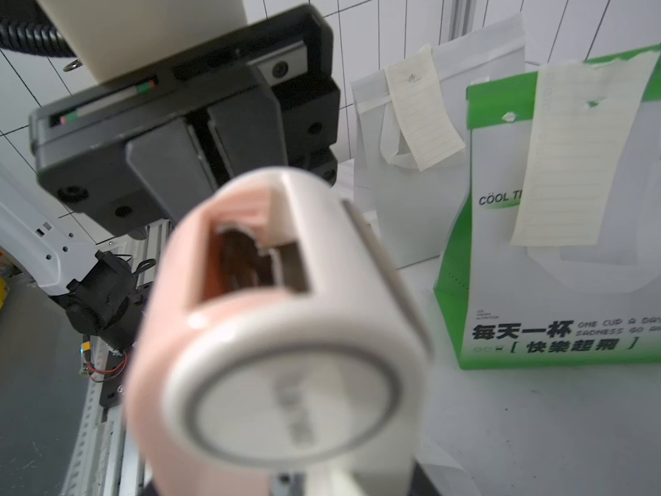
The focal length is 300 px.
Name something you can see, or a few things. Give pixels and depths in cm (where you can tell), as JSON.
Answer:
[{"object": "green bag", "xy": [568, 313], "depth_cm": 32.0}, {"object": "white bag", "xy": [485, 74]}, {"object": "hanging slip", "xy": [422, 116], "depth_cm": 41.2}]

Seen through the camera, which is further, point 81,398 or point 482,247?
point 81,398

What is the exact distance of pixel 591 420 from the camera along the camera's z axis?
0.329m

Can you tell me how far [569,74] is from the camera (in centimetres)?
25.0

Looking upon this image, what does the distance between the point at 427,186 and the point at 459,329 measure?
0.584 feet

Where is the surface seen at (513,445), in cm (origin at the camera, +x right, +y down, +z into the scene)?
(17.0, 17.5, 31.8)

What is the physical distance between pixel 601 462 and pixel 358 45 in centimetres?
67.1

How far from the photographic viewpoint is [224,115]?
0.086 metres

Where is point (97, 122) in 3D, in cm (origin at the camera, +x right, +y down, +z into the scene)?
(-7.1, -3.6, 8.2)

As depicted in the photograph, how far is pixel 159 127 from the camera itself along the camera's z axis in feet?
0.268

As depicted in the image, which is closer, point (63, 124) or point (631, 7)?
point (63, 124)

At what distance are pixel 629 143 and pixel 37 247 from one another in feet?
1.828

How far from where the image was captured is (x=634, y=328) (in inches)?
12.95

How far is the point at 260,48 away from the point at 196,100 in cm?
3.2

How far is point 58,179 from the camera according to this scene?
0.262ft

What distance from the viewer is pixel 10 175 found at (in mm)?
275

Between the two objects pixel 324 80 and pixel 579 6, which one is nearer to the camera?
pixel 324 80

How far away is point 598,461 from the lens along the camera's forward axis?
0.307 metres
